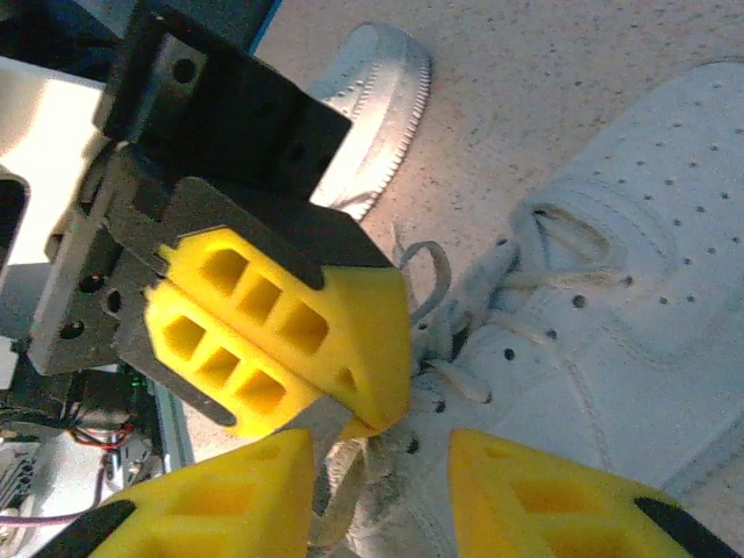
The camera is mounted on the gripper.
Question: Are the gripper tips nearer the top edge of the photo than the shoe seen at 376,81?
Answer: No.

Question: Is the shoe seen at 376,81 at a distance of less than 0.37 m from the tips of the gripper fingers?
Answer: Yes.

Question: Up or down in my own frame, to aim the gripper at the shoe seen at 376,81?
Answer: up

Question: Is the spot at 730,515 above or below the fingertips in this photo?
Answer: Below.

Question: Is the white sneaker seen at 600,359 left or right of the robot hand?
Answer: right

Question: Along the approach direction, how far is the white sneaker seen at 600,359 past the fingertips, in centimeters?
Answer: 4.0

